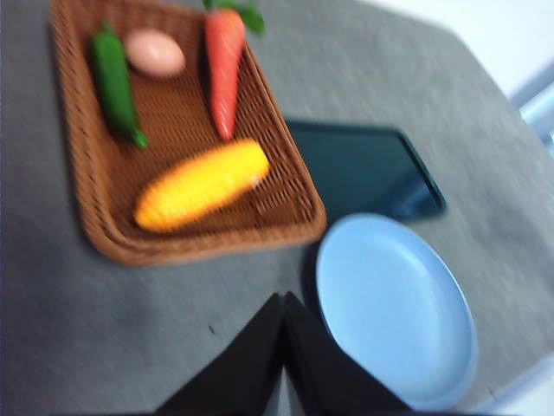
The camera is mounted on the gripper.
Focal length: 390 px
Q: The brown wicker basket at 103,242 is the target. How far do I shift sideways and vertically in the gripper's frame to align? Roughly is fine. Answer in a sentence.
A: The gripper should go 11 cm left and 3 cm down.
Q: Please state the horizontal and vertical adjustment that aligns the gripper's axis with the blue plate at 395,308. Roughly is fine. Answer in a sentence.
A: The alignment correction needed for the blue plate at 395,308 in the end effector's frame is 12 cm right and 18 cm down.
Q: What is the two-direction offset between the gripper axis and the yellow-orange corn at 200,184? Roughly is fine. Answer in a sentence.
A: The sideways and vertical offset from the gripper's axis to the yellow-orange corn at 200,184 is 7 cm left and 2 cm down.
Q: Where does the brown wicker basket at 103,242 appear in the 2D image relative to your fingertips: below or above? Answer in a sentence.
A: The brown wicker basket at 103,242 appears above the fingertips in the 2D image.
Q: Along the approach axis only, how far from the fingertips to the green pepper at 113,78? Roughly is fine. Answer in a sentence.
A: I'd say 26 cm.
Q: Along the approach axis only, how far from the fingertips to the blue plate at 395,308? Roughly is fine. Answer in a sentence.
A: I'd say 25 cm.
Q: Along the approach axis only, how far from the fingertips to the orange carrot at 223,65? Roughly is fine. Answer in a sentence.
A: I'd say 33 cm.
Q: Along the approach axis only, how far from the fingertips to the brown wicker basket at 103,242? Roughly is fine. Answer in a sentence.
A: I'd say 12 cm.
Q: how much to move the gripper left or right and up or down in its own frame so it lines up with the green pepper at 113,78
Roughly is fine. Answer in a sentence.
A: To center the green pepper at 113,78 on the tool axis, the gripper moves 15 cm left and 6 cm up.
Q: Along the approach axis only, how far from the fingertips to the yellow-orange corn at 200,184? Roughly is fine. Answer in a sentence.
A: I'd say 20 cm.
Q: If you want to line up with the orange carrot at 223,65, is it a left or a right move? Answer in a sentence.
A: The answer is left.
